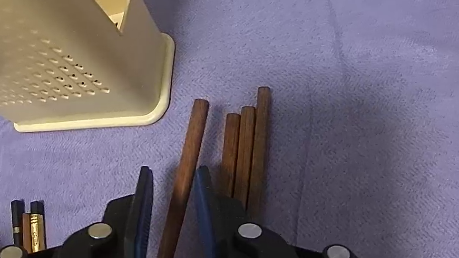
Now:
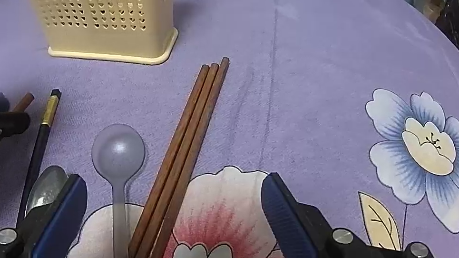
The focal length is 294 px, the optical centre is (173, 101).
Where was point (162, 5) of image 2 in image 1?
[120, 38]
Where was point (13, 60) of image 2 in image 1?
out of view
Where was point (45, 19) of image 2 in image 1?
out of view
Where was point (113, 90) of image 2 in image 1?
[104, 190]
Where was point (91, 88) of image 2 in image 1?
[76, 189]
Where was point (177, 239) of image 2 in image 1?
out of view
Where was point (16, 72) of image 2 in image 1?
out of view
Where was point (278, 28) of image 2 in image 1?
out of view
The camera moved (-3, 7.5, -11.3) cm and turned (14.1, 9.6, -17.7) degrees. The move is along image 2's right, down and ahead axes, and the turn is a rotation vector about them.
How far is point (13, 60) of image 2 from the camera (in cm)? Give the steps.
Same point in image 1: out of view, so can't triangulate
Estimated depth ≈ 28.6 cm
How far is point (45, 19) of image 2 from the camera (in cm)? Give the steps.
Same point in image 1: out of view, so can't triangulate
Estimated depth ≈ 25.8 cm
